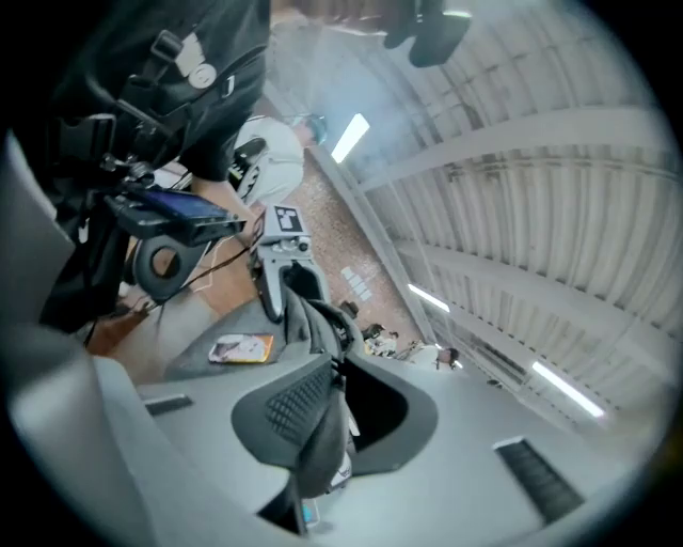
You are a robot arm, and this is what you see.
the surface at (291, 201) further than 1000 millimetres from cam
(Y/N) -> Y
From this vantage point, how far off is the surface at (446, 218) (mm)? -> 2027 millimetres
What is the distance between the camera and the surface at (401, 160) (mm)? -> 1954 millimetres
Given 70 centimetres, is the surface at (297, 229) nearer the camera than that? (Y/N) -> Y
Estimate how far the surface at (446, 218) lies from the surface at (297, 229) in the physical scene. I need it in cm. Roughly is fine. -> 249 centimetres
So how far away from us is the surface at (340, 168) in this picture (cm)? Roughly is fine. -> 313 centimetres
